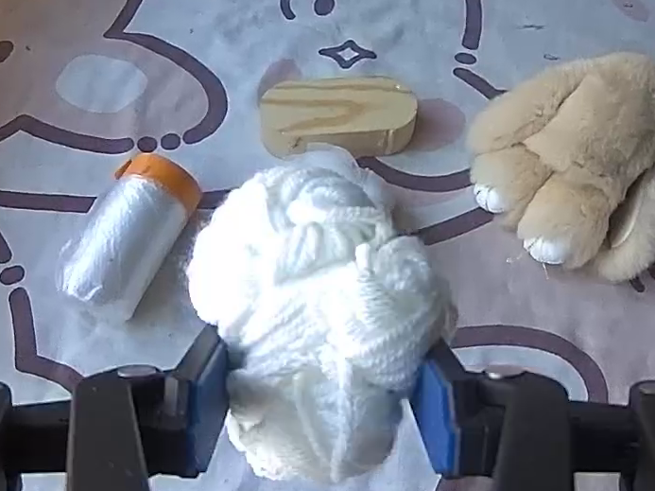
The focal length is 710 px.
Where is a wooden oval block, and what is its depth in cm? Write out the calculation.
Position in the image: (367, 116)
Edges: (260, 119), (416, 115)
Size in the image = sqrt((416 - 260)**2 + (119 - 115)**2) = 156 px
True size ~ 9.1 cm
Distance = focal length * true size / size in the image = 710 * 9.1 / 156 = 41.4 cm
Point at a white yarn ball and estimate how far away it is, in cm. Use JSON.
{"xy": [324, 305], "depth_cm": 13.2}
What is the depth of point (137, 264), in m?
0.341
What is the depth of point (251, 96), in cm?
44.6
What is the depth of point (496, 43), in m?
0.493
